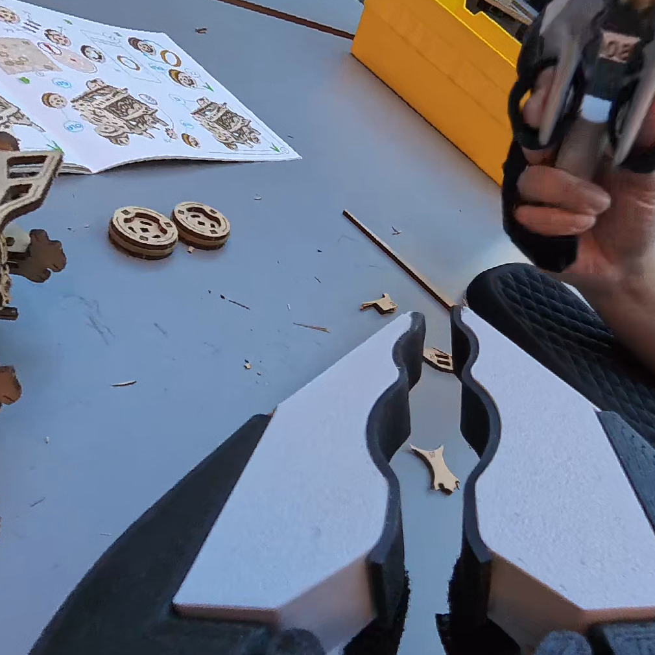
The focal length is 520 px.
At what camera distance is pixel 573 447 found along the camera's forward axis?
0.079 m

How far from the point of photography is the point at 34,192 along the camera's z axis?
16.6cm

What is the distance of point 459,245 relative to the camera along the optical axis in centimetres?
41.3

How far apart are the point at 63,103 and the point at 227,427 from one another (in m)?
0.199

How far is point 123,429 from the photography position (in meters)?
0.192

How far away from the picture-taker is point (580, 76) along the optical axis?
23.7cm

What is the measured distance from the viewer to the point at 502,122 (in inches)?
21.05

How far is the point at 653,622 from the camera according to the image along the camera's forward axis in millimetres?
53

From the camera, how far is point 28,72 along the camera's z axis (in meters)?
0.313

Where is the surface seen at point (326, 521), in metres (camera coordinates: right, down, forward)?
(0.001, 0.028, 0.075)

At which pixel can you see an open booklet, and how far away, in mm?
(108,89), 334 mm

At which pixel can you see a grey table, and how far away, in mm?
(237, 345), 240 mm

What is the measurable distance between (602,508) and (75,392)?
0.576 ft

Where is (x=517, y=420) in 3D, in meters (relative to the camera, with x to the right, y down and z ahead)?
(0.035, 0.017, 0.087)
